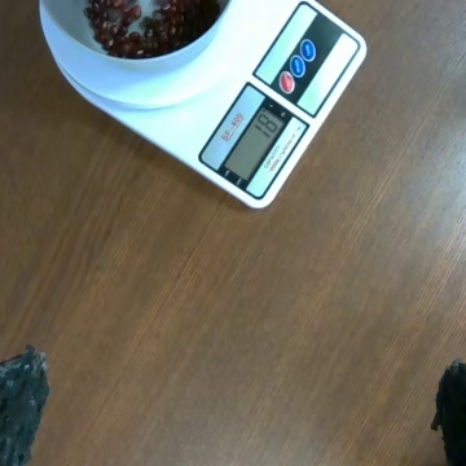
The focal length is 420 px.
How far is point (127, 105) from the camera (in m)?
0.29
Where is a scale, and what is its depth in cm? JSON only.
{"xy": [229, 109], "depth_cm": 30.4}
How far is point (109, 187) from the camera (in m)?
0.32
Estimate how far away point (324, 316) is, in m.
0.32
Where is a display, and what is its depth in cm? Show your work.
Position in the image: (267, 123)
Endpoints: (235, 172), (274, 114)
Size in the image = √((274 - 235)² + (172 - 114)²) = 70 px
Real size ≈ 5.2 cm
Distance = focal length · real size / size in the image = 420 · 5.2 / 70 = 31.2 cm
